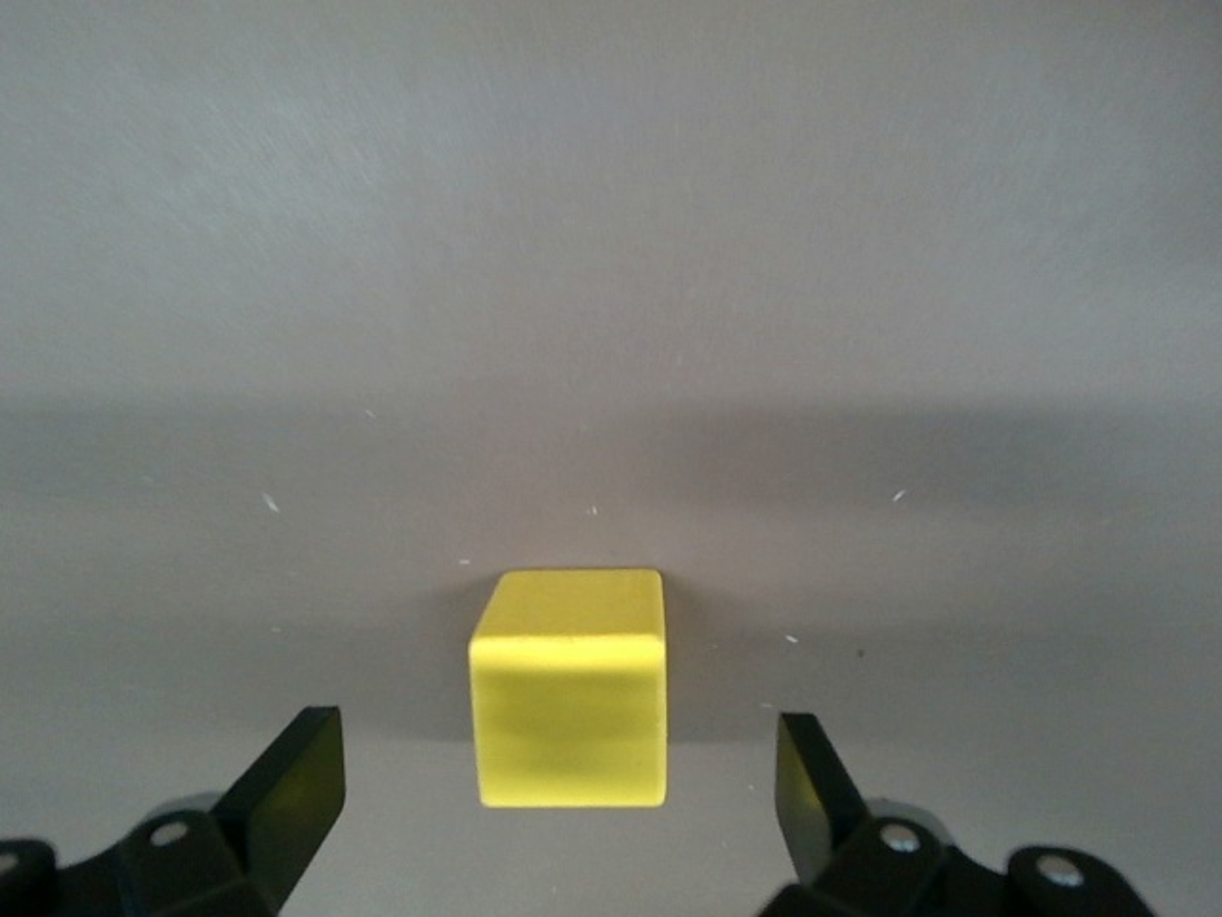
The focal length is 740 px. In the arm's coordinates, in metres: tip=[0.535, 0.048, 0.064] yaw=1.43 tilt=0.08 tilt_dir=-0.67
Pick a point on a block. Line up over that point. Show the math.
Block: pixel (569, 640)
Spot straight below the gripper: (575, 680)
Offset right in the image ≈ -0.001 m
Offset up in the image ≈ 0.009 m
Image right, in the arm's axes = (cos(yaw), sin(yaw)) = (cos(1.43), sin(1.43)) = (0.140, 0.990)
Image up, in the arm's axes = (-sin(yaw), cos(yaw)) = (-0.990, 0.140)
Move = offset right * image right + offset up * image up = -0.001 * (0.140, 0.990) + 0.009 * (-0.990, 0.140) = (-0.009, 0.000) m
Target = tip + move = (0.535, 0.048) + (-0.009, 0.000) = (0.526, 0.048) m
Length of the move = sqrt((-0.009)^2 + 0.000^2) = 0.009 m
Lined up already (within 0.02 m)? 0.009 < 0.02, so yes
